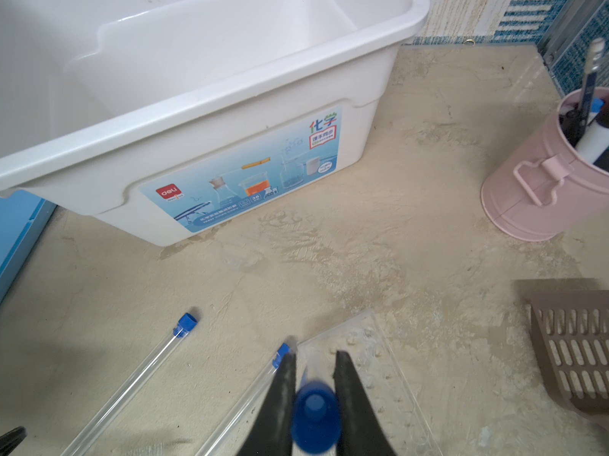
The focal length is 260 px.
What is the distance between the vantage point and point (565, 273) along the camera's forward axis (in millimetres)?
265

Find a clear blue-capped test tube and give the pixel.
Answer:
(316, 414)

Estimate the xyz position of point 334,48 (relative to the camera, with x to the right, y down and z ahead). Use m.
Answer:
(0.020, -0.110, 0.165)

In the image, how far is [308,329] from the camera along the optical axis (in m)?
0.265

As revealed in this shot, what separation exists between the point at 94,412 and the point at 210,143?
10.31 inches

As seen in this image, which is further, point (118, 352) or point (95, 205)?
point (118, 352)

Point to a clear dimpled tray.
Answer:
(373,379)

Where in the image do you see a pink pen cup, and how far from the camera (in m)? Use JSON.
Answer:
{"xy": [539, 198], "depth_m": 0.227}

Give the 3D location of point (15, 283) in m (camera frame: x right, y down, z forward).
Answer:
(-0.329, 0.059, 0.309)

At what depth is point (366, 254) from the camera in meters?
0.290

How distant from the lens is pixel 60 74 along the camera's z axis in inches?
10.76

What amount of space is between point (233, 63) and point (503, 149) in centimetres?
38.0

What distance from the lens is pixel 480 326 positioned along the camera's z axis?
252mm

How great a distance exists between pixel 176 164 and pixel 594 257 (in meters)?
0.430

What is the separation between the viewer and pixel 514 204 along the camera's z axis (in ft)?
0.839

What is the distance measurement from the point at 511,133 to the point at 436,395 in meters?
0.330

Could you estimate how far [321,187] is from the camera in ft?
1.074

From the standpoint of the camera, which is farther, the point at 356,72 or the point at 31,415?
the point at 31,415

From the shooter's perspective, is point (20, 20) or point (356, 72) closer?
point (356, 72)

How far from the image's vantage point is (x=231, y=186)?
0.832 feet
